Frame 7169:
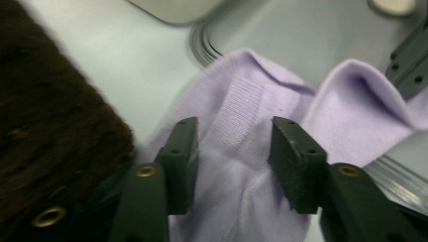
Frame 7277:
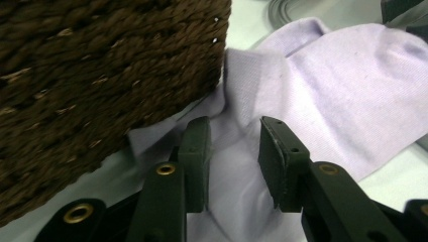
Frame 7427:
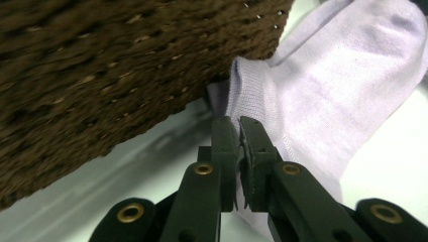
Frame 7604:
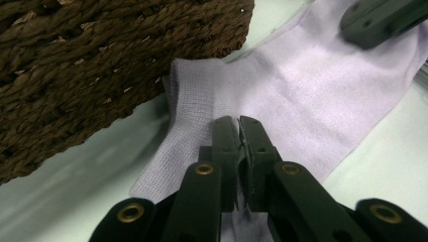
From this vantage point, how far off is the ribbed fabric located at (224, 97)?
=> 93 millimetres
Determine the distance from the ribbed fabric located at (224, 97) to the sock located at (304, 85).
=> 42 millimetres
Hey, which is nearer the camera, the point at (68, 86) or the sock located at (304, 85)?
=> The point at (68, 86)
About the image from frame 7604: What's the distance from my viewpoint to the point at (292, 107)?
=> 102 millimetres
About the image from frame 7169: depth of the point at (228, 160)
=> 93 millimetres
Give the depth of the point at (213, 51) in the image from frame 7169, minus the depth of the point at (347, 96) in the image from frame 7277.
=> 36 millimetres
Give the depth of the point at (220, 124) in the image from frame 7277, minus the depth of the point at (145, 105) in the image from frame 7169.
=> -24 millimetres
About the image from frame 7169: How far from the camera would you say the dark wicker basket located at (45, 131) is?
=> 64 millimetres
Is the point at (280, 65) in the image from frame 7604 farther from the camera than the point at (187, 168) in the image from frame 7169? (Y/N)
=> Y
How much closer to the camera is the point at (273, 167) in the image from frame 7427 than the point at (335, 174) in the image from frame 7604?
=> 34 millimetres
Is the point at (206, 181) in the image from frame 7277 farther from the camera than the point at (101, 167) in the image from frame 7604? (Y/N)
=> N
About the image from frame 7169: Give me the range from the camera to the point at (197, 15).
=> 153 millimetres
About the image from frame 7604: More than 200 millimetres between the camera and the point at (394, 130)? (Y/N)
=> N
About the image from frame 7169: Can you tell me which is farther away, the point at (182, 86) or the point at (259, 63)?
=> The point at (182, 86)
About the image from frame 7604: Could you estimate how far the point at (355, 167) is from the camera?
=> 110 millimetres
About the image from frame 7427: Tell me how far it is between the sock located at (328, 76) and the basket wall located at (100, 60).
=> 131 millimetres
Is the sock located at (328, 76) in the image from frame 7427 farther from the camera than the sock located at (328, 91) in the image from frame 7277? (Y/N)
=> Y
